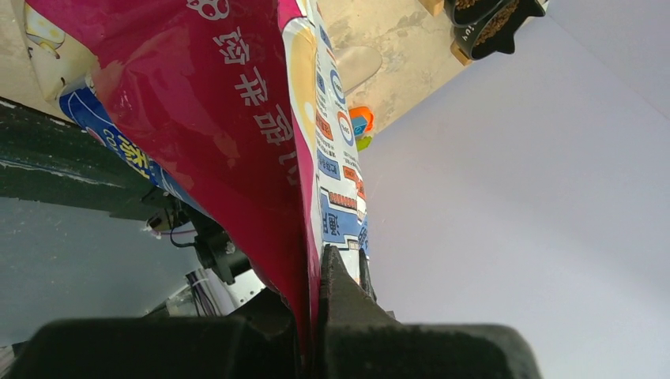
Please verify whether the lens is less than 9.6 centimetres from the point at (204,95). (yes/no)
No.
The point at (401,294) is less than 140 centimetres from camera, true? (yes/no)
Yes.
I'd like to know which is nearer the camera: the point at (451,362) or the point at (466,302).
point at (451,362)
From where this photo was taken, how far away is the point at (428,240) (centimeters)? Just the number.
73.9
How far into the scene is the point at (581,123), counting from the camera (centimeters)? Just the number.
70.5
Find out if the point at (428,219) is farther than 160 centimetres from the camera
(yes/no)
No.
What is the true 3D distance from the point at (401,294) to the point at (581,123) (centimeters)? Just the number.
52.3
